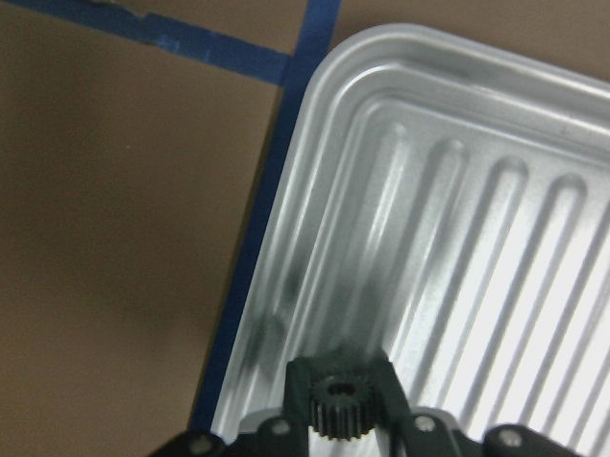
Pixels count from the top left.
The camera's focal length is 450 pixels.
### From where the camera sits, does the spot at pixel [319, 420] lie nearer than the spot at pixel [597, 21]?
yep

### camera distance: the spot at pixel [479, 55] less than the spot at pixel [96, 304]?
yep

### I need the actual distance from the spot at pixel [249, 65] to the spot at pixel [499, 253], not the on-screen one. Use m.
0.102 meters

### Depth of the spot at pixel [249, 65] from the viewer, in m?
0.140 meters

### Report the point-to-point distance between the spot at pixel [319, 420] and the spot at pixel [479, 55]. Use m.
0.112 meters

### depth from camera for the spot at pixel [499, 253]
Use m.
0.148 meters

